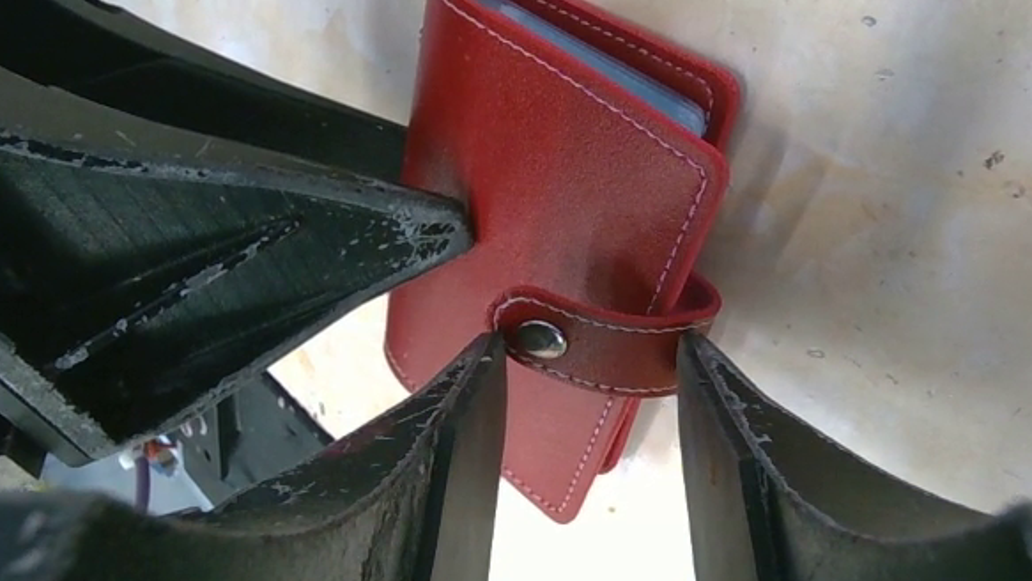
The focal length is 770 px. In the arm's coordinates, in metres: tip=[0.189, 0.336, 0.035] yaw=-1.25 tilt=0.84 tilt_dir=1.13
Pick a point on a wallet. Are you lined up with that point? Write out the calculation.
Wallet: at (572, 117)
Where the gripper would land if lowered vertically: (592, 348)
Offset right in the picture ≈ -0.007 m
Offset up in the picture ≈ 0.043 m
Picture right, in the arm's axes = (cos(yaw), sin(yaw)) = (cos(-1.25), sin(-1.25)) = (0.315, -0.949)
Picture up, in the arm's axes = (-sin(yaw), cos(yaw)) = (0.949, 0.315)
Move = offset right * picture right + offset up * picture up = -0.007 * (0.315, -0.949) + 0.043 * (0.949, 0.315) = (0.039, 0.020) m
Target = tip + move = (0.189, 0.336) + (0.039, 0.020) = (0.228, 0.356) m
Length of the move = sqrt(0.039^2 + 0.020^2) = 0.044 m
Lined up (within 0.02 m)? 0.044 >= 0.02, so no
